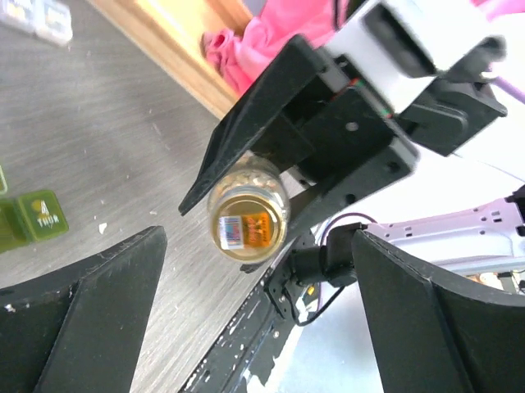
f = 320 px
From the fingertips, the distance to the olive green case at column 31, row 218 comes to two hundred twelve millimetres.
